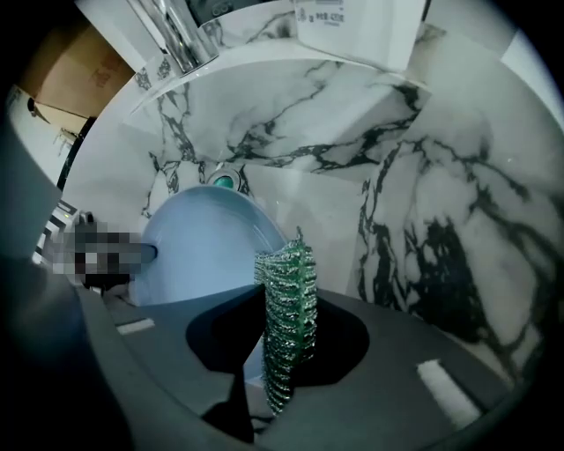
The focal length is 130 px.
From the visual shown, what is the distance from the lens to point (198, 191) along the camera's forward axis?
0.483ft

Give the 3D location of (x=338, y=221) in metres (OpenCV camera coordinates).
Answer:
(0.066, 0.002, 0.151)

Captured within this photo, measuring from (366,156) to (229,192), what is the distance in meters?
0.148

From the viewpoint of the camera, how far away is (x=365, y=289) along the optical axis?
0.310ft

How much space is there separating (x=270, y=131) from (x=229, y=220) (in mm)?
110

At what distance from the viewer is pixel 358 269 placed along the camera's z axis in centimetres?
11.9

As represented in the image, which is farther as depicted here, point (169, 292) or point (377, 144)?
point (169, 292)

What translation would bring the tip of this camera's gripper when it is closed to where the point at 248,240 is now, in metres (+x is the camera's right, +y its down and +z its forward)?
(-0.033, -0.029, 0.046)

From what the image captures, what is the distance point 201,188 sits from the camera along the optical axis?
145mm

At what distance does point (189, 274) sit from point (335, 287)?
7.43 inches

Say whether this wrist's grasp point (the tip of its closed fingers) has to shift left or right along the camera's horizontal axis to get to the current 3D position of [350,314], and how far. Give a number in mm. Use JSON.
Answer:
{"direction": "right", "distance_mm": 42}

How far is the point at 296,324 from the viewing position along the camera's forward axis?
0.065 m

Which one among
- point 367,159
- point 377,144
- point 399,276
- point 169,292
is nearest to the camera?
point 399,276

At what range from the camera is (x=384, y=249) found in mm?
84

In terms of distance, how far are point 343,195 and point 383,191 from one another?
5.9 cm

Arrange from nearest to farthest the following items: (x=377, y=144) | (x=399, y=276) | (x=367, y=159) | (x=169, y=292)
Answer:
(x=399, y=276)
(x=377, y=144)
(x=367, y=159)
(x=169, y=292)

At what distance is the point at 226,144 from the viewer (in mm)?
147

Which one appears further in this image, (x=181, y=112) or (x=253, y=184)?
(x=253, y=184)

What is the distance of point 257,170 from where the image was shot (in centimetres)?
18.2

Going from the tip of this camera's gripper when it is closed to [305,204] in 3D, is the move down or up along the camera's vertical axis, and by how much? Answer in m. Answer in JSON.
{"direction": "up", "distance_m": 0.072}

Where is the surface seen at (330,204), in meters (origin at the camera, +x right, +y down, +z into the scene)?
(0.059, -0.018, 0.157)

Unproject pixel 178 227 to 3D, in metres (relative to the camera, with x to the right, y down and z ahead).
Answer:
(-0.151, 0.012, 0.162)

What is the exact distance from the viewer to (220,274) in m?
0.149

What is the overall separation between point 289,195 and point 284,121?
88 mm

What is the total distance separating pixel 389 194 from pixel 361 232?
55 mm

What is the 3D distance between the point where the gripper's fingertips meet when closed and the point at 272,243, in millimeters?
43

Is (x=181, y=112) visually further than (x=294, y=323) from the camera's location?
Yes
